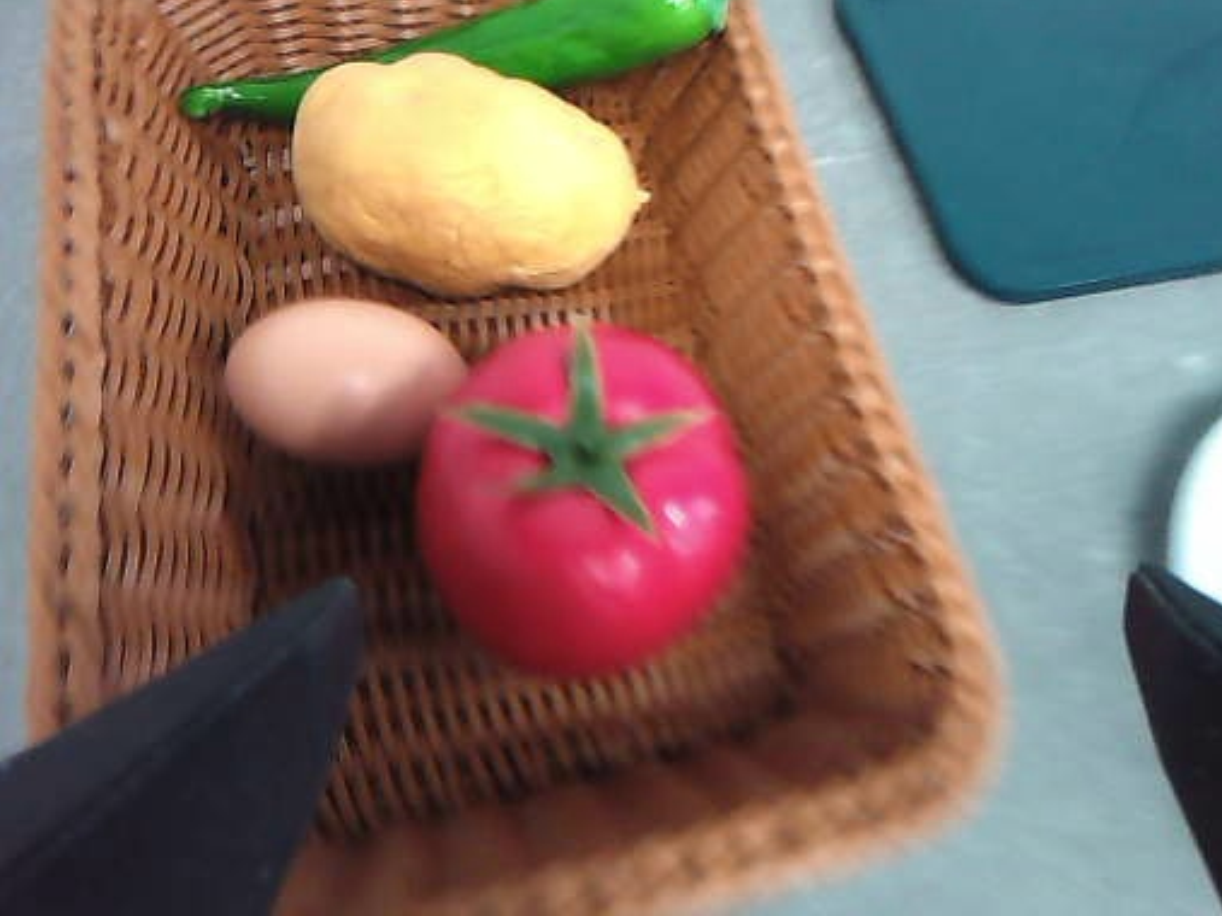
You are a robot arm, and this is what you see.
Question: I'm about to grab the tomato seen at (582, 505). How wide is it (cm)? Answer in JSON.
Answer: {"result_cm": 7.6}

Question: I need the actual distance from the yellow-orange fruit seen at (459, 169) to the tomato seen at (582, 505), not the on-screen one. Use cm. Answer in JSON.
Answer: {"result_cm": 10.4}

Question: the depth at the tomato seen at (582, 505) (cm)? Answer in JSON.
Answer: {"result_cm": 23.5}

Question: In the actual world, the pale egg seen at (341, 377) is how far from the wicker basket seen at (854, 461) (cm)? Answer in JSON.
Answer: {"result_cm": 13.1}

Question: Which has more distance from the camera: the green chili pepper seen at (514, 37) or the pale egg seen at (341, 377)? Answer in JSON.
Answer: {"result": "green chili pepper"}

